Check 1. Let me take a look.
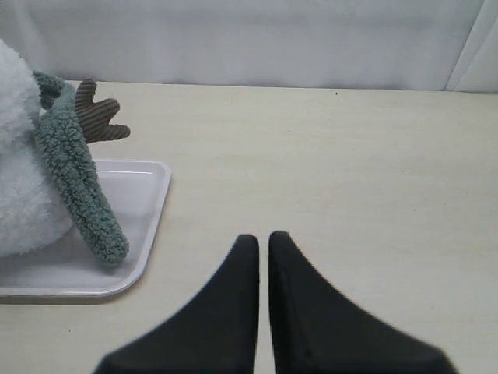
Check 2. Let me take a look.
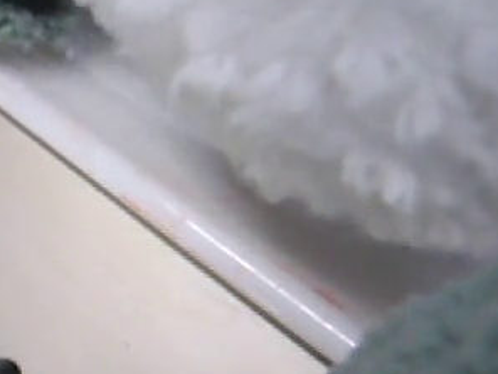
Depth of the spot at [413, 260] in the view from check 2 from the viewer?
0.15 metres
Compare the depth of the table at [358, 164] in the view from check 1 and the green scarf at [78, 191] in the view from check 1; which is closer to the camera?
The green scarf
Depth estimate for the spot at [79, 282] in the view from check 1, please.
0.35 metres
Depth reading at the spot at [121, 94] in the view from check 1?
0.70 metres
